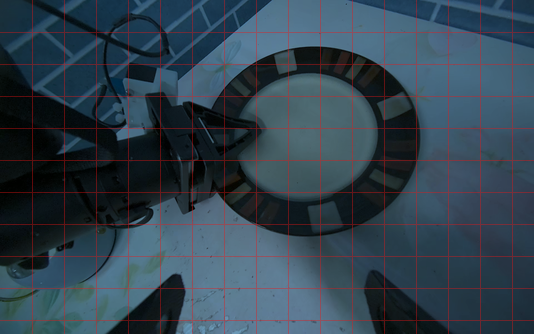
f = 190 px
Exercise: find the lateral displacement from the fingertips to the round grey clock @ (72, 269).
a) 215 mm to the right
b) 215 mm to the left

b)

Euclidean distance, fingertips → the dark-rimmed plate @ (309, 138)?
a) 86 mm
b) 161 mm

b)

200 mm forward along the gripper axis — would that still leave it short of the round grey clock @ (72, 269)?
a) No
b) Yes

a)

